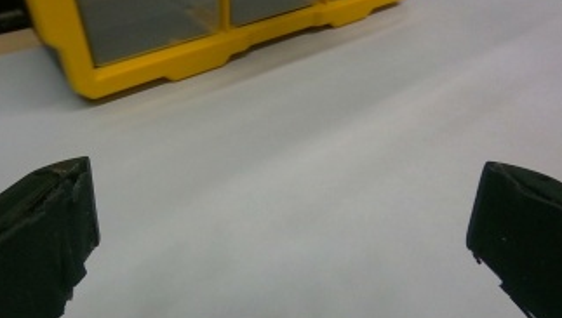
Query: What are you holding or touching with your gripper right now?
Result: Nothing, it's empty
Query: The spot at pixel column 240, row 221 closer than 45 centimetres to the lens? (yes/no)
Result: Yes
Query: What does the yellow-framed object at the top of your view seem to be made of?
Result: It seems to be made of plastic, with a yellow frame and greyish panels.
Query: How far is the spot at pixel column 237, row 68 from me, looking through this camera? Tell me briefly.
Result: 33.7 centimetres from the camera.
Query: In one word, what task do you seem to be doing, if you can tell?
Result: Unclear
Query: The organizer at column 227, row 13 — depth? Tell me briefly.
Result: That's 32.0 centimetres.
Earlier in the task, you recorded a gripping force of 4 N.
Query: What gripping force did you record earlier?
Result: I recorded a gripping force of 4 N.
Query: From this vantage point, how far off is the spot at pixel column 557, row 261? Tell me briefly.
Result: About 7.2 centimetres.
